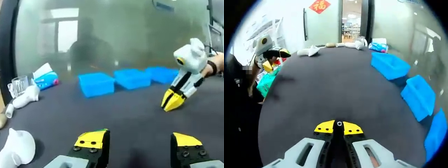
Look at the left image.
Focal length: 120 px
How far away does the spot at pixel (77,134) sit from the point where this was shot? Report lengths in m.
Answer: 0.226 m
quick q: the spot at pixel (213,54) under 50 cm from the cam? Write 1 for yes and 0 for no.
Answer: 0
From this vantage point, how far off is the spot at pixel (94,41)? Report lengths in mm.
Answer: 656 mm
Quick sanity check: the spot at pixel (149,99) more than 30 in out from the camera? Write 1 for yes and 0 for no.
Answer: 0
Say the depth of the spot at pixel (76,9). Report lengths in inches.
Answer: 22.3 in
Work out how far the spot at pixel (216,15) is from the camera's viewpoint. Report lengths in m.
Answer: 0.483 m
